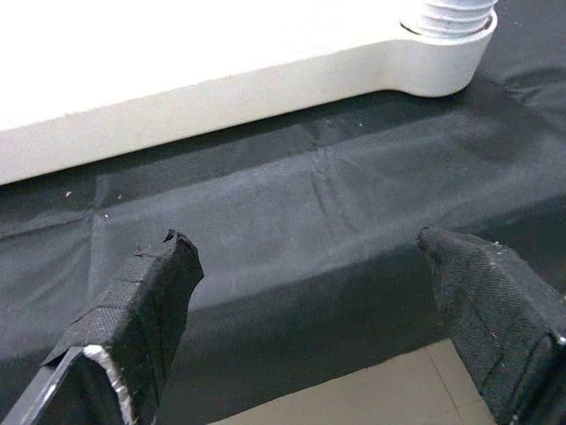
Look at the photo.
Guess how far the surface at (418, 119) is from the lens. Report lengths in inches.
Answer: The surface at (418, 119) sits about 8.7 in away.
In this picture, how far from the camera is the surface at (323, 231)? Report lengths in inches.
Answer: It's about 7.2 in away.
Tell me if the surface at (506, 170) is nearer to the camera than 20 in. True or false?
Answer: true
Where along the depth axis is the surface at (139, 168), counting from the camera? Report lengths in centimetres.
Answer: It's about 21.9 cm away.
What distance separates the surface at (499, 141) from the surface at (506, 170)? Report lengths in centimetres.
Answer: Around 2.2 cm.
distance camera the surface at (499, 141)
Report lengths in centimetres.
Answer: 20.6 cm.
